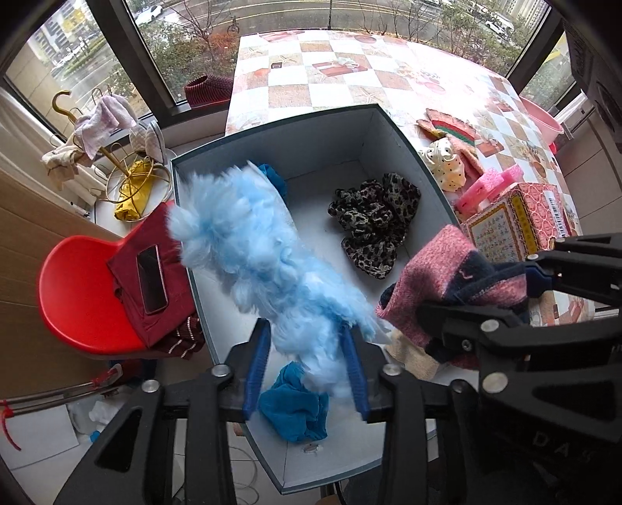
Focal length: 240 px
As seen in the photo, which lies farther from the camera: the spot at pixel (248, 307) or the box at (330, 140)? The box at (330, 140)
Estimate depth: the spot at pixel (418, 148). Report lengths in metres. Approximately 0.290 m
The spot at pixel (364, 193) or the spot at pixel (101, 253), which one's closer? The spot at pixel (364, 193)
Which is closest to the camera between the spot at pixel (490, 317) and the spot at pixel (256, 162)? The spot at pixel (490, 317)
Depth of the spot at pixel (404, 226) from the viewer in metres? Approximately 0.229 m
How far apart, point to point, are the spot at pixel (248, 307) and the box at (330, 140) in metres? Approximately 0.198 m
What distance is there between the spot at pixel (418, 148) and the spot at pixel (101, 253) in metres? Approximately 0.723 m
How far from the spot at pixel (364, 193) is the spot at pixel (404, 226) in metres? Approximately 0.053 m
